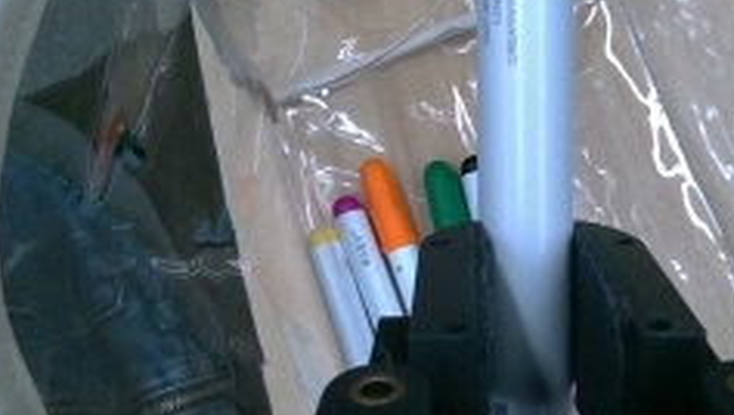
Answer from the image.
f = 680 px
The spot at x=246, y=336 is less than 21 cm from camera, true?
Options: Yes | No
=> No
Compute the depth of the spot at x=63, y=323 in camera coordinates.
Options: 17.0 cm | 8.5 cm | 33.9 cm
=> 33.9 cm
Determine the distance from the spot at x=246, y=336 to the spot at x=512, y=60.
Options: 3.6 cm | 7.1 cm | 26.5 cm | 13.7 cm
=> 26.5 cm
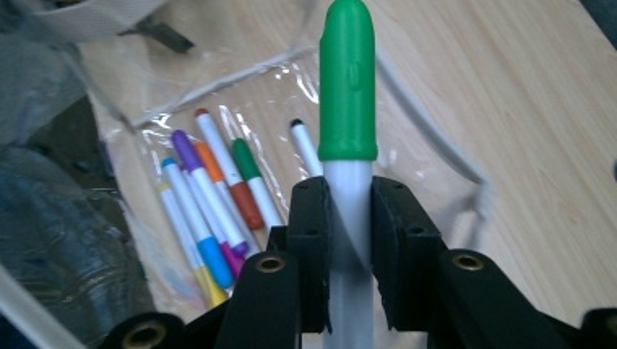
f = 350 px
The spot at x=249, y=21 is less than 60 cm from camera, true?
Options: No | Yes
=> Yes
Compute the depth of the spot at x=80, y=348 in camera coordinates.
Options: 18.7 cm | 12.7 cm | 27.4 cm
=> 12.7 cm
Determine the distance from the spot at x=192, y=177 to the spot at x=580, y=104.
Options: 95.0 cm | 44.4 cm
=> 44.4 cm
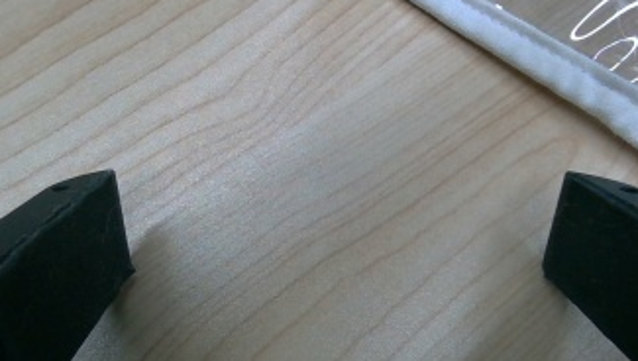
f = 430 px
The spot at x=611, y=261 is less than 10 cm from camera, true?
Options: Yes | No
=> Yes
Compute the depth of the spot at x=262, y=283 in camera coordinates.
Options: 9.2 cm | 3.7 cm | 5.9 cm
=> 9.2 cm
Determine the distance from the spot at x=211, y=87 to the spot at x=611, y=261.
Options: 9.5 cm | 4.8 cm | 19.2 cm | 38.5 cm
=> 9.5 cm
